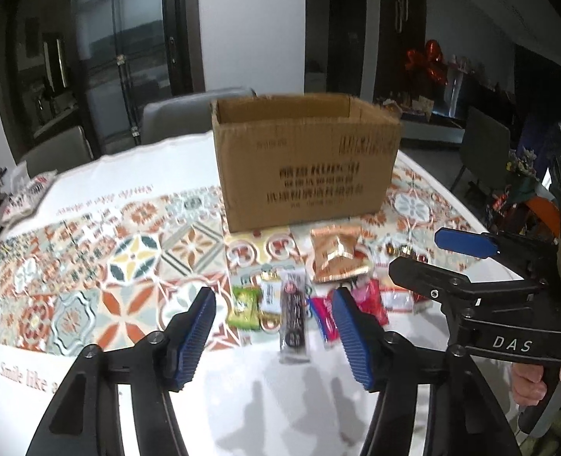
How far does the camera sit from the point at 368,66?
[A] 2035 millimetres
[B] 1268 millimetres
A
which of the point at 183,132 and the point at 221,421 does the camera see from farther away
[A] the point at 221,421
[B] the point at 183,132
B
Of the two, the point at 268,414 and the point at 327,113, which is closest to the camera?
[A] the point at 327,113
[B] the point at 268,414
B
Depth to the point at 325,323, please.
[A] 209 millimetres
[B] 103 millimetres
A
Estimate the distance from the camera to the point at 198,202.
[A] 373 millimetres
[B] 529 millimetres
A
Give an estimate of the distance between the point at 198,202 and the point at 325,323.
[A] 564 millimetres
[B] 1165 millimetres
[C] 2406 millimetres
[D] 273 millimetres
D
